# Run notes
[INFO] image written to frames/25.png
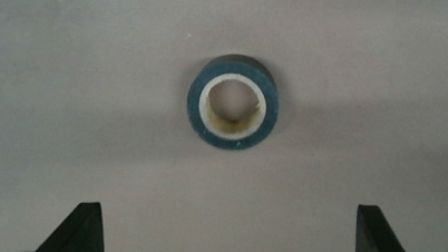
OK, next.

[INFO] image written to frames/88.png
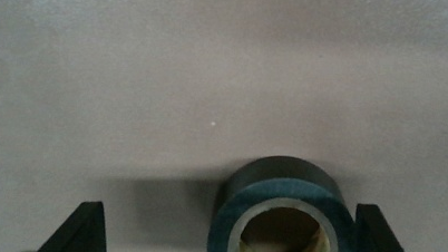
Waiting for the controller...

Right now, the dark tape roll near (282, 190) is 3.7 centimeters from the gripper tips.
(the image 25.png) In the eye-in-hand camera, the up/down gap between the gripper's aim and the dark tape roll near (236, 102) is 3.4 centimeters up.
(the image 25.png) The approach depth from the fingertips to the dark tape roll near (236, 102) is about 9.9 centimeters.
